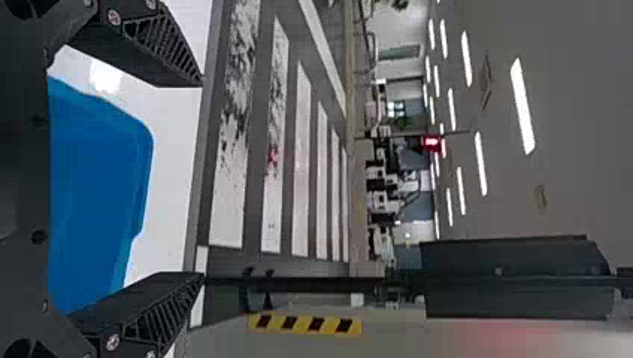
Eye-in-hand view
<question>Does the surface at (373, 218) lie beyond 10 ft of the camera?
Options: Yes | No</question>
<answer>Yes</answer>
<question>What is the depth value of the surface at (509, 124)?
Options: 21.6 ft | 14.1 ft</question>
<answer>14.1 ft</answer>
<question>Depth estimate for the surface at (124, 160), please.
Options: 0.3 ft | 0.6 ft | 1.1 ft</question>
<answer>1.1 ft</answer>
<question>Estimate the camera's range to the surface at (220, 118).
Options: 11.4 ft | 6.9 ft | 18.8 ft | 31.2 ft</question>
<answer>6.9 ft</answer>
<question>The surface at (588, 266) vs the surface at (548, 36): is the first one farther from the camera?
Options: No | Yes</question>
<answer>No</answer>
<question>Say the depth of the surface at (503, 148).
Options: 6.9 ft | 14.8 ft</question>
<answer>14.8 ft</answer>
